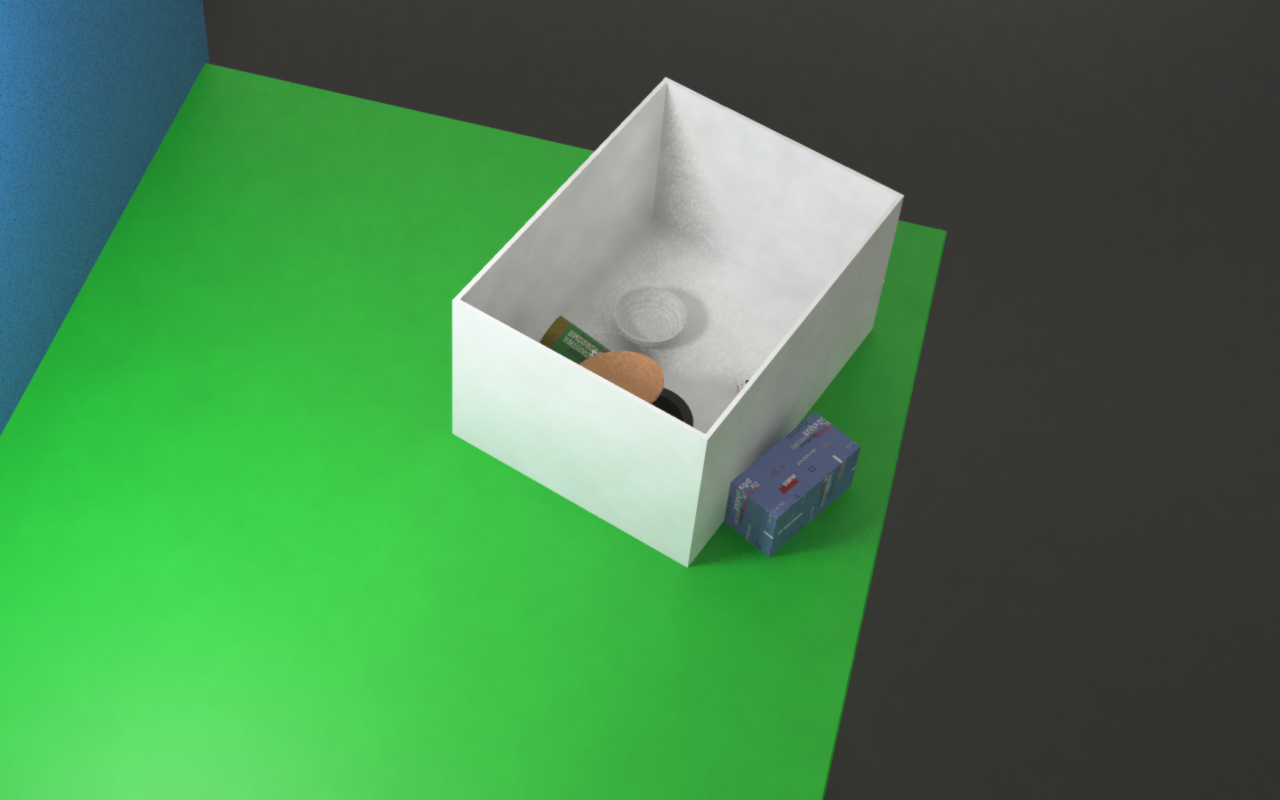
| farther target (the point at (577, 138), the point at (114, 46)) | point at (577, 138) |
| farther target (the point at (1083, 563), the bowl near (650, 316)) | point at (1083, 563) |
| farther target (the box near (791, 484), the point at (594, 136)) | point at (594, 136) |
